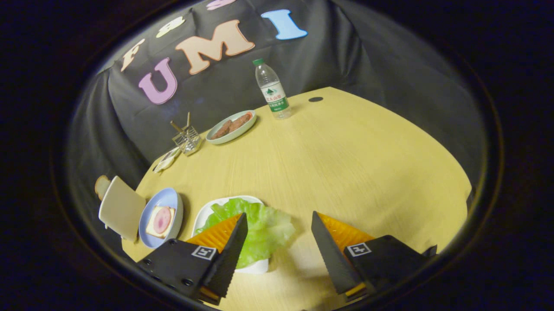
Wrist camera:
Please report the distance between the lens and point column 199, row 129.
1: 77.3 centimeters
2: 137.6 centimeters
1
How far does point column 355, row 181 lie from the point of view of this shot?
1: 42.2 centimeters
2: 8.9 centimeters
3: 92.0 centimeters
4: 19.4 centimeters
4
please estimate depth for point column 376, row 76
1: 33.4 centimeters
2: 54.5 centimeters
2
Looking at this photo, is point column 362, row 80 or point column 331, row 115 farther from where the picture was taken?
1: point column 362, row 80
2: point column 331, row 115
1
